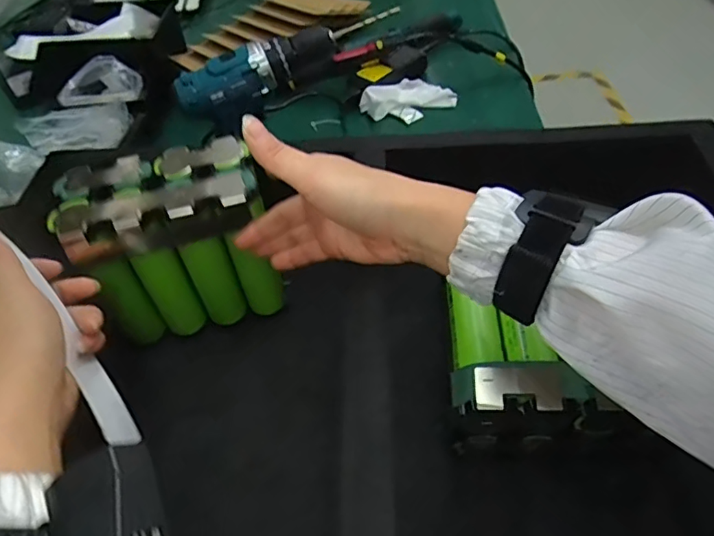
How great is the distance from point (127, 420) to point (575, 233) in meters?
0.269

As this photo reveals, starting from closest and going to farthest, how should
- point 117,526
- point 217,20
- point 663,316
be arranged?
1. point 117,526
2. point 663,316
3. point 217,20

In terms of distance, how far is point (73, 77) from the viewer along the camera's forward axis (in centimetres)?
84.9

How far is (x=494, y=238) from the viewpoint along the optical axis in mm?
258

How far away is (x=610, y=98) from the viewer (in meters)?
1.973

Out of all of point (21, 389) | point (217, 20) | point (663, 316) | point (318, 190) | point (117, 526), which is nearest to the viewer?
point (117, 526)

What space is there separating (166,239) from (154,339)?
11.0cm

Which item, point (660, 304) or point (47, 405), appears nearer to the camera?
point (660, 304)

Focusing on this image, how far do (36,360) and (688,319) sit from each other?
27.6 cm

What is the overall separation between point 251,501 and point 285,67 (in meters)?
0.452

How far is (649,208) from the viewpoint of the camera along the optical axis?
0.815 feet

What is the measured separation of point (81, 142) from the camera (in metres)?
0.777

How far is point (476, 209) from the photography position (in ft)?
0.864

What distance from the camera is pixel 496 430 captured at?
1.140 feet

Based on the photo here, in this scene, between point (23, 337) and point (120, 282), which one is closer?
point (23, 337)

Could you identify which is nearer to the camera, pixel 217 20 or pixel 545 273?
pixel 545 273

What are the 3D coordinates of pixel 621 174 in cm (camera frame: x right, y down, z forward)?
(20.4, -7.2, 41.8)

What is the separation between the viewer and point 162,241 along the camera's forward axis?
0.380 metres

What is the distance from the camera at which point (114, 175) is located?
0.378 metres

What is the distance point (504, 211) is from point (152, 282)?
270 mm

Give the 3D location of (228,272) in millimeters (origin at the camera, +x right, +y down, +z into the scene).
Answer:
(-100, 3, 423)

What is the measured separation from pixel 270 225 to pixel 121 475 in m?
0.203

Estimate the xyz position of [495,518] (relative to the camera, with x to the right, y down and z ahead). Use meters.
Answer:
(0.084, 0.152, 0.330)
